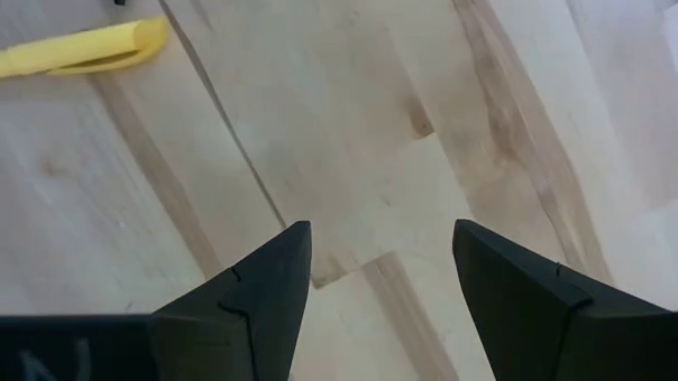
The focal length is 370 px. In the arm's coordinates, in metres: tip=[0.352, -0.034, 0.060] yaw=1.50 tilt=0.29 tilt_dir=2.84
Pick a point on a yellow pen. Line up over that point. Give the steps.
Yellow pen: pixel (83, 47)
Spot straight below the gripper: (368, 206)
Error right in the image ≈ -0.120 m
Error up in the image ≈ 0.070 m
Image right, in the arm's axes = (cos(yaw), sin(yaw)) = (cos(1.50), sin(1.50)) = (0.071, 0.997)
Image up, in the arm's axes = (-sin(yaw), cos(yaw)) = (-0.997, 0.071)
Move = error right · image right + error up · image up = -0.120 · (0.071, 0.997) + 0.070 · (-0.997, 0.071) = (-0.078, -0.115) m
Goal = tip + move = (0.352, -0.034) + (-0.078, -0.115) = (0.274, -0.149) m
Distance to move = √((-0.078)² + (-0.115)²) = 0.139 m
Lined up to begin with (within 0.02 m)? 0.139 ≥ 0.02, so no
